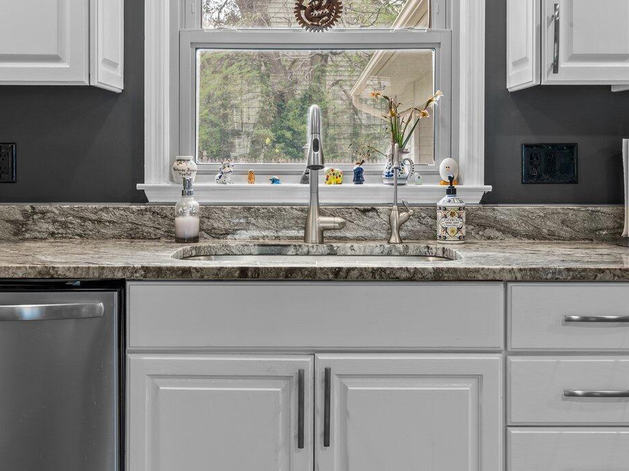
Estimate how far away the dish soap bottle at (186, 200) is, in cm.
270.0
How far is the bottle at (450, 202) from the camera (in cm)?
270.0
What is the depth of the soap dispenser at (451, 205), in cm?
270.0
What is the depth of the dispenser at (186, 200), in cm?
270.0
